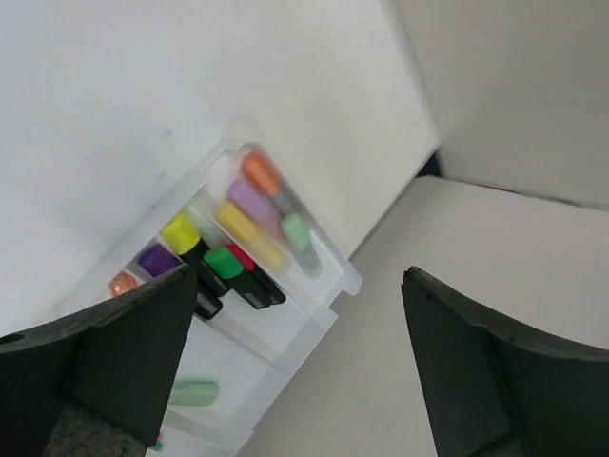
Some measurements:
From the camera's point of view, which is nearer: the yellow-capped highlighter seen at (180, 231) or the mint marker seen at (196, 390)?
yellow-capped highlighter

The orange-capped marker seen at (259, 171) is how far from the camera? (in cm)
38.3

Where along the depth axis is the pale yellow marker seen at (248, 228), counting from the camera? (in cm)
39.8

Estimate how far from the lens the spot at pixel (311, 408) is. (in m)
0.476

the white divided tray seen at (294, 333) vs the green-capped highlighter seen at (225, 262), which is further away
white divided tray

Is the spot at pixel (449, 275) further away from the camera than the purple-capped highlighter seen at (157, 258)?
Yep.

